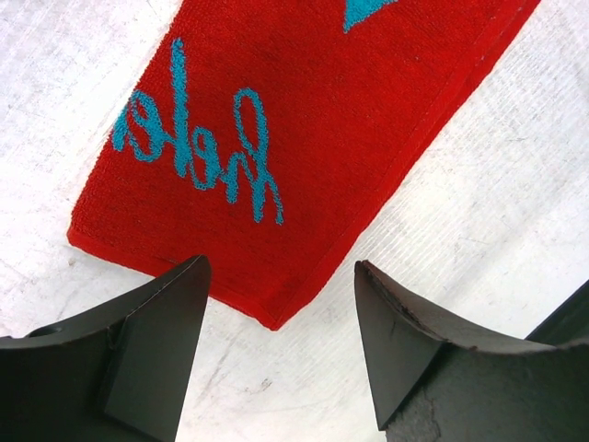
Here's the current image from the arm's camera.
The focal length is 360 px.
[request] I want the one farther from the camera, the point at (205, 134) or the point at (408, 229).
[reply] point at (408, 229)
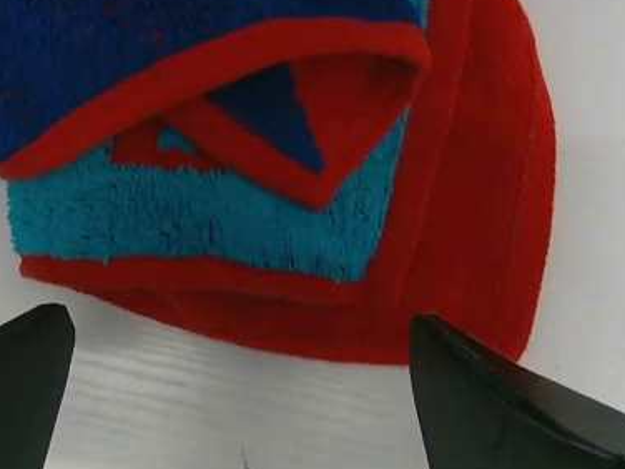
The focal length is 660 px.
[request] I want the one farther from the camera, the point at (77, 273) or the point at (128, 373).
[reply] point at (128, 373)
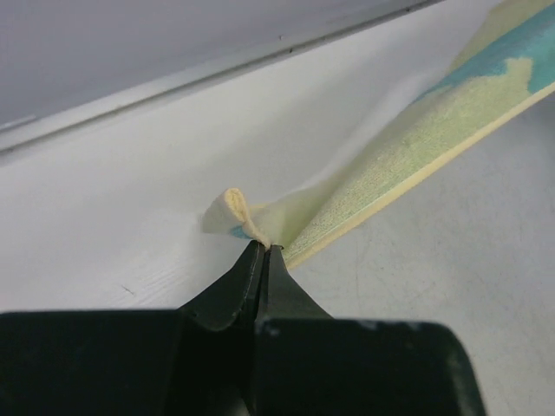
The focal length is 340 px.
[request] I want the one farther from the camera, the point at (178, 235) or the point at (439, 350).
[reply] point at (178, 235)
